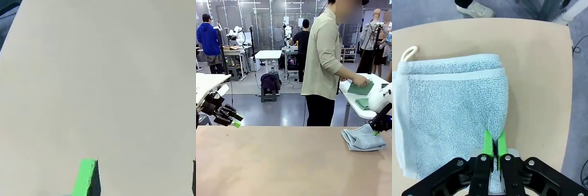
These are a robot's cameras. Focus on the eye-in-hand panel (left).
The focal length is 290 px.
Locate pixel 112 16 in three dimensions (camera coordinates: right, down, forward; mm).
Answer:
(22, -130, 457)

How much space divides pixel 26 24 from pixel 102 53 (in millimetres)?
153

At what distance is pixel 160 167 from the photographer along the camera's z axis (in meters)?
0.327

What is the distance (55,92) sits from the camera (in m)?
0.401

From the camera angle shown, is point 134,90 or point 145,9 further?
point 145,9

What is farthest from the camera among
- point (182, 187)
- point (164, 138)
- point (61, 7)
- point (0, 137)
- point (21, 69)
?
point (61, 7)

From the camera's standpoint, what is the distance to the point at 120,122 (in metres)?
0.363

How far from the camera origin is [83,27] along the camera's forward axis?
454 mm

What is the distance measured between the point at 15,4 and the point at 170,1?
1.136m

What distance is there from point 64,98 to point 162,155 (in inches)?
5.88

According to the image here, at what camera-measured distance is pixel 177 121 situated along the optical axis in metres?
0.351

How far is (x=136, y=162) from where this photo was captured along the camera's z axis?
334 mm

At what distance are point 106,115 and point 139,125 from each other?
0.142 feet

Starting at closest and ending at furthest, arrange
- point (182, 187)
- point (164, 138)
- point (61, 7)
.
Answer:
point (182, 187)
point (164, 138)
point (61, 7)

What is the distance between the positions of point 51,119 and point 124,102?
0.097 m

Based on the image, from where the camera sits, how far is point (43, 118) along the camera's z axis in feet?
1.260

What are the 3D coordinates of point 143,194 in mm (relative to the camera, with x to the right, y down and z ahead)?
(49, 109, 314)

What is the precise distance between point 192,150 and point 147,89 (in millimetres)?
100

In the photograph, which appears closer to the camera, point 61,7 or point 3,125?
point 3,125

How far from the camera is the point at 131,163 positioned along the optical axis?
33.5cm

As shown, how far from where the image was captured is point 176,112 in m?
0.357

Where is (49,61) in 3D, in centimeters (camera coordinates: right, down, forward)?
(-7.2, -5.3, 43.0)

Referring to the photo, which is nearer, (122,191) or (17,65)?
(122,191)
